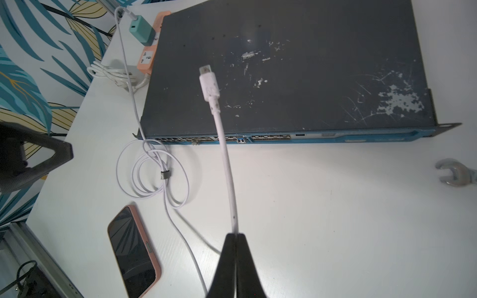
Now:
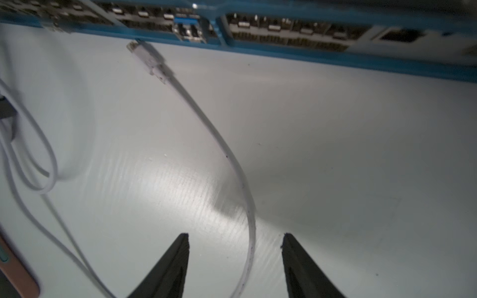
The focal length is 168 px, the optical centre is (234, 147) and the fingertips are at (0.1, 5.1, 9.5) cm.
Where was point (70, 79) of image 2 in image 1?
[194, 160]
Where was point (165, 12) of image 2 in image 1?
[233, 136]
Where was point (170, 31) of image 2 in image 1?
[233, 140]
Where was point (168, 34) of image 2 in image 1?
[233, 141]
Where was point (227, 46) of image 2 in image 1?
[252, 142]
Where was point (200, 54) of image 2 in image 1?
[244, 146]
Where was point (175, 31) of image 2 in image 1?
[236, 141]
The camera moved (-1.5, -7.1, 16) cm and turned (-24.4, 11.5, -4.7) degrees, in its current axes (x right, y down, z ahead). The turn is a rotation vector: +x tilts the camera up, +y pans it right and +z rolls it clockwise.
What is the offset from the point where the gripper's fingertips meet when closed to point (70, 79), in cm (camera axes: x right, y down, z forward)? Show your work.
Match in image 1: (194, 160)
Lens distortion: small
Without the rotation = (194, 160) rotated by (24.4, -11.5, 4.7) degrees = (153, 78)
Parallax in x = 153 - 70 = 83 px
Pixels from centre = 153 - 234 = -81 px
Depth = (focal length · move right - pixels from centre · move ahead) / parallax = (168 · (-1.5) - (-81) · 16) / 83 = (-252 - (-1296)) / 83 = 1044 / 83 = 12.6 cm
Right of the camera ≈ -12.4 cm
Down from the camera ≈ -4.8 cm
Offset = (right, down, depth) - fingertips = (-12.4, -4.8, 12.6) - (0.1, 5.1, 9.5) = (-12.5, -9.9, 3.1) cm
Between the fingers? no
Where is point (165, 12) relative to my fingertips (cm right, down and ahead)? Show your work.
Match in image 1: (233, 136)
Lens distortion: small, but non-square pixels can throw off triangulation
Depth ≈ 7.9 cm
Right of the camera ≈ -3.3 cm
Down from the camera ≈ -5.9 cm
Offset = (right, down, depth) - fingertips = (-3.3, -5.9, 7.9) - (0.1, 5.1, 9.5) = (-3.4, -11.0, -1.6) cm
Between the fingers? no
